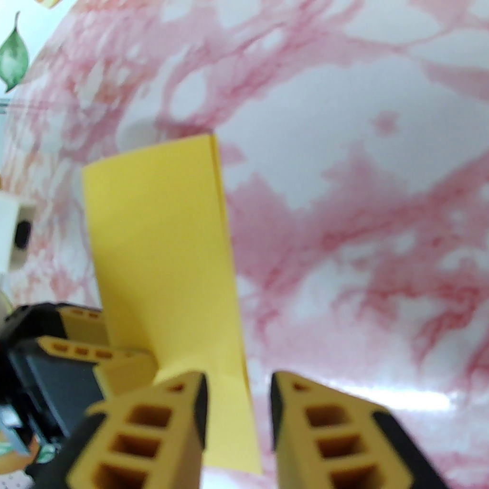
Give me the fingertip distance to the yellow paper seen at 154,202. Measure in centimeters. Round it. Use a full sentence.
The distance from the fingertips to the yellow paper seen at 154,202 is 10 cm.
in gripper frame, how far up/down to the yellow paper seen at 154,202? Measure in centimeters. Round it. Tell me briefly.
Move the gripper 3 cm up.
